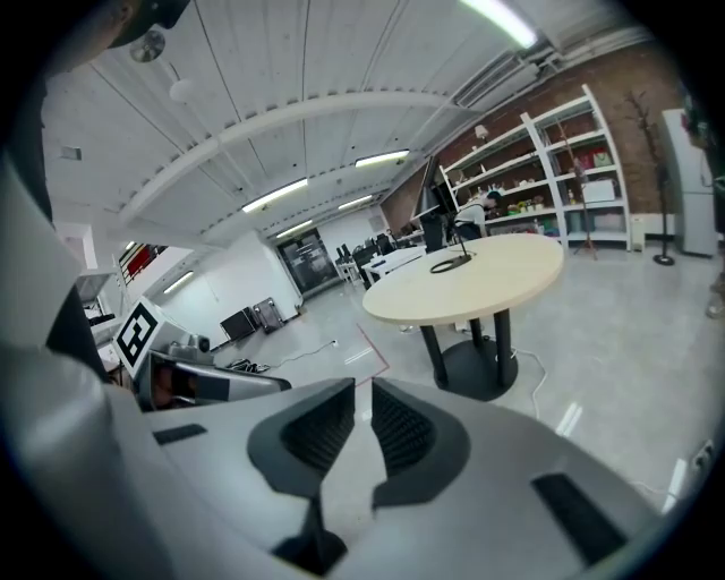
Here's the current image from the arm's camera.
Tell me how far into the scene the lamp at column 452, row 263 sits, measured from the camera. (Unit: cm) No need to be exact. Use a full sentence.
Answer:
Along the camera's viewing axis, the lamp at column 452, row 263 is 78 centimetres out.
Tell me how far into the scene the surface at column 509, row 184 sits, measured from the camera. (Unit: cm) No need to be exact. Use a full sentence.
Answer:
Along the camera's viewing axis, the surface at column 509, row 184 is 214 centimetres out.
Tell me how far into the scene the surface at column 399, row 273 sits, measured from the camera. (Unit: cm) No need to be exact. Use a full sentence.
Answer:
Along the camera's viewing axis, the surface at column 399, row 273 is 109 centimetres out.
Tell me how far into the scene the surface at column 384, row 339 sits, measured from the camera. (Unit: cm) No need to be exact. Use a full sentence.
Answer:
Along the camera's viewing axis, the surface at column 384, row 339 is 180 centimetres out.
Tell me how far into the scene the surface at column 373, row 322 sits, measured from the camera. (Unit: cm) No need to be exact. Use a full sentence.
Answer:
Along the camera's viewing axis, the surface at column 373, row 322 is 230 centimetres out.
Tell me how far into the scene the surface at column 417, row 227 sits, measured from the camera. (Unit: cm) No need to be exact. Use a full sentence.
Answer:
Along the camera's viewing axis, the surface at column 417, row 227 is 530 centimetres out.
